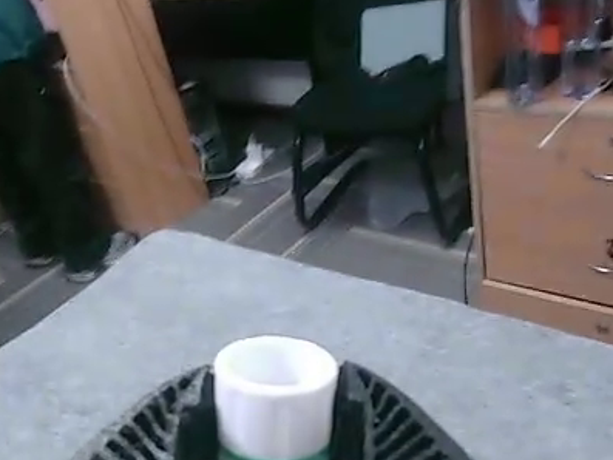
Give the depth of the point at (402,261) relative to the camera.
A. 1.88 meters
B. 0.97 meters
A
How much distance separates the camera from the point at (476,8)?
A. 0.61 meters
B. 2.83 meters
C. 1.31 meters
C
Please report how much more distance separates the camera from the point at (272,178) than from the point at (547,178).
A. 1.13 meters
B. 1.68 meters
A
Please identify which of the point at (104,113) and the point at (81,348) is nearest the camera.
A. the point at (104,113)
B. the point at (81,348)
B
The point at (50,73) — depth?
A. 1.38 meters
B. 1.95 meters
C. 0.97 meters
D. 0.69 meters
B
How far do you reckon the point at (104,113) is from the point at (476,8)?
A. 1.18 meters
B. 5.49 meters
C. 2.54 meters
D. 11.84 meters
A
